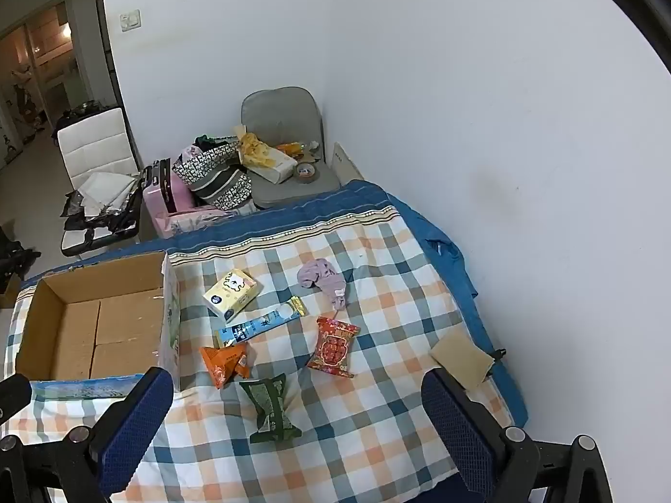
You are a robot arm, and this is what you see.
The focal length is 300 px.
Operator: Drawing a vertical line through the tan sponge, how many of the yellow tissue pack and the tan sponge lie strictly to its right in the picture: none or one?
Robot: none
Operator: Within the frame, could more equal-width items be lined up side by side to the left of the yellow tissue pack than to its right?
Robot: no
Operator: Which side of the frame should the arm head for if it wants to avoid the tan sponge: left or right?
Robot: left
